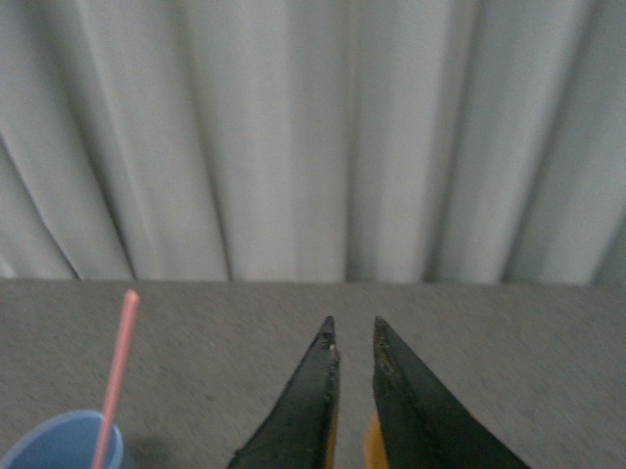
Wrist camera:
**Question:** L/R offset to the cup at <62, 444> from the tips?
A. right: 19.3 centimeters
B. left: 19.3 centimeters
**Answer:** B

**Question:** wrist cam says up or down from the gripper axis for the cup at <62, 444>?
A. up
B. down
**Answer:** B

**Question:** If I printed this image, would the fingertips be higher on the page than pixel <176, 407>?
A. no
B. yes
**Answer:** B

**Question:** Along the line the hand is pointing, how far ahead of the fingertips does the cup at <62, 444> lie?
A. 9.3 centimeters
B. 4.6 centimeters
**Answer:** A

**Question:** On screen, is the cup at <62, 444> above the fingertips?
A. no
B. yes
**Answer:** A

